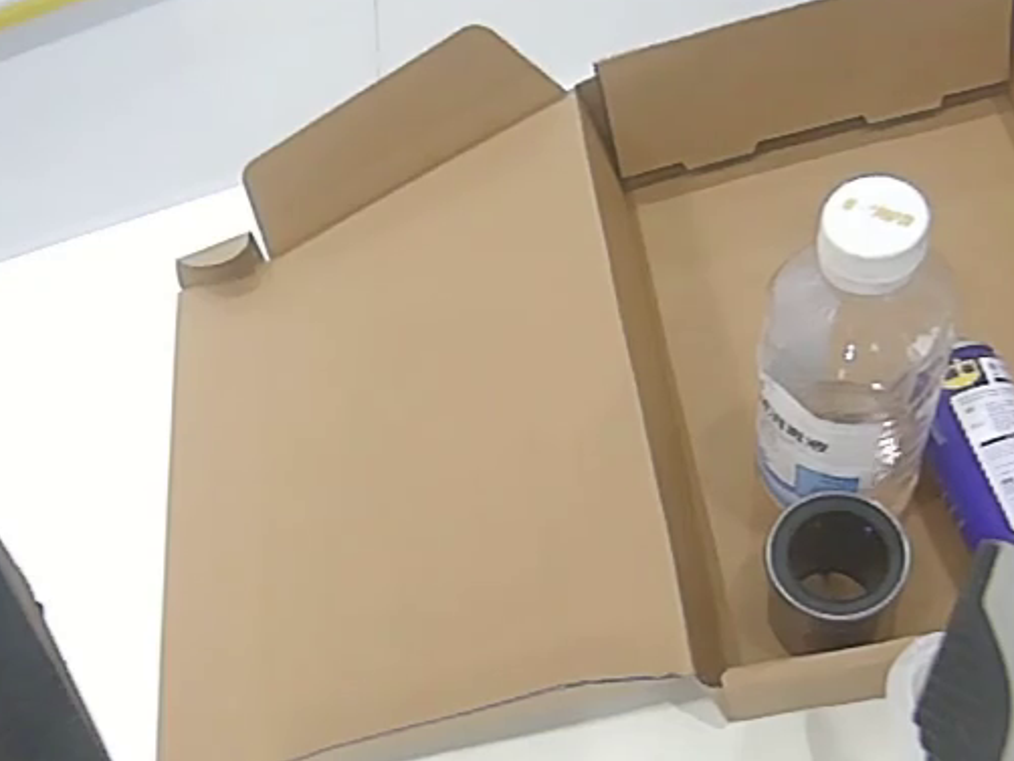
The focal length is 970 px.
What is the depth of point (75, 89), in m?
2.136
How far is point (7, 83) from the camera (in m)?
2.230
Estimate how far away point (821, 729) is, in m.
0.396
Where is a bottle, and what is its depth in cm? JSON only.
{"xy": [857, 332], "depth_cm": 29.6}
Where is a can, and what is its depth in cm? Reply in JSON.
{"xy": [992, 465], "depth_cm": 37.4}
